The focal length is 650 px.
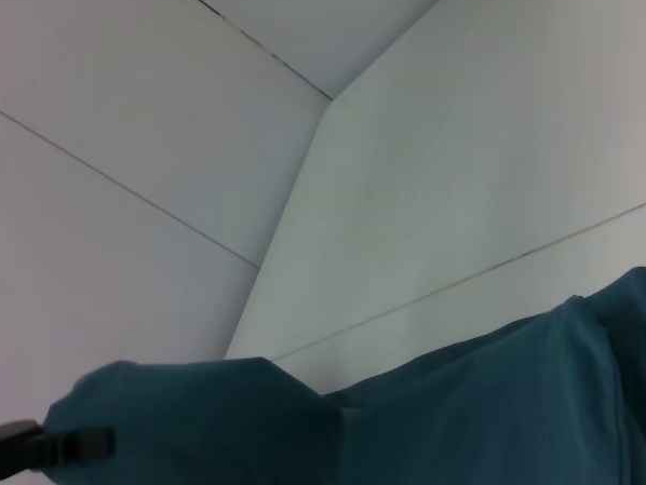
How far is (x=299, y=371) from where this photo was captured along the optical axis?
2.339 ft

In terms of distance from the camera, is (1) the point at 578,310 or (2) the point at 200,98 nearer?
(1) the point at 578,310

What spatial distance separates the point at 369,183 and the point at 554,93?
12.00 inches

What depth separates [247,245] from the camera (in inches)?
42.11

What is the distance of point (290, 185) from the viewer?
3.733ft

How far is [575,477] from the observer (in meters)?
0.348

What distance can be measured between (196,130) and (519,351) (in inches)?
29.72

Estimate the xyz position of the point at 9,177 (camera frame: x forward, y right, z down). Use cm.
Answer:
(90.2, -42.5, -8.8)

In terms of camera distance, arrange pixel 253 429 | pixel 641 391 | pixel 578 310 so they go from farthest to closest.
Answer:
pixel 253 429
pixel 578 310
pixel 641 391

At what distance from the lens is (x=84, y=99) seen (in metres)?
0.977

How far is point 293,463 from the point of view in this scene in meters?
0.515

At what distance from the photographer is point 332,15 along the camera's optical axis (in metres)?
1.062

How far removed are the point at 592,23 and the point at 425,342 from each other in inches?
12.65

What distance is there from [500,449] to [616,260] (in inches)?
5.40

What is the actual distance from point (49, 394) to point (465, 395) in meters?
0.614

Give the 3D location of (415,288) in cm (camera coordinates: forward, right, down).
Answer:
(59.6, 8.4, 4.3)

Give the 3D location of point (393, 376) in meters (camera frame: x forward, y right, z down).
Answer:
(0.547, 0.059, 0.112)

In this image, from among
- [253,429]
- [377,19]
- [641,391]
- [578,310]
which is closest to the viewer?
[641,391]

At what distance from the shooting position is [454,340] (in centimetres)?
50.3

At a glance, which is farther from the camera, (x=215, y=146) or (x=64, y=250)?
(x=215, y=146)

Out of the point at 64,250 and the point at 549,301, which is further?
the point at 64,250

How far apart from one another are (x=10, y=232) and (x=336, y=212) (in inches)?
17.13

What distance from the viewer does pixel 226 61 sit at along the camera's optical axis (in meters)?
1.111
